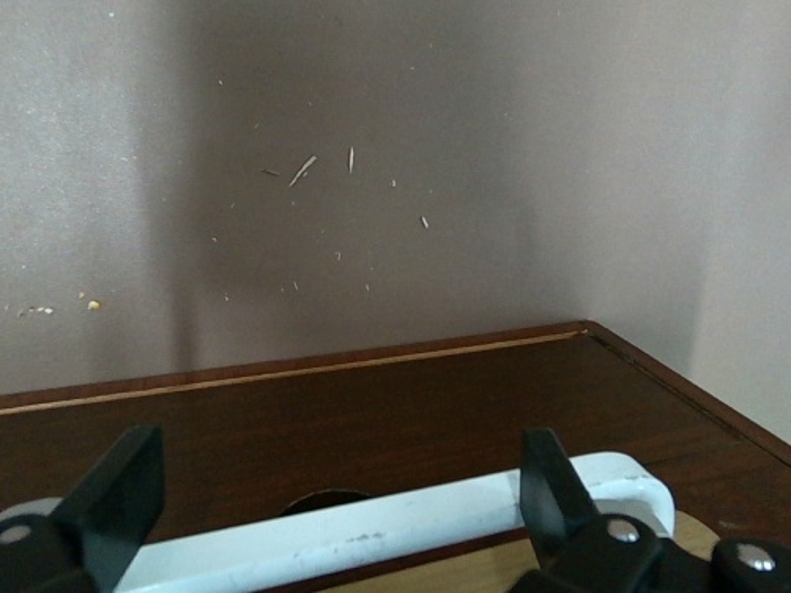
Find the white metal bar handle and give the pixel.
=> column 347, row 541
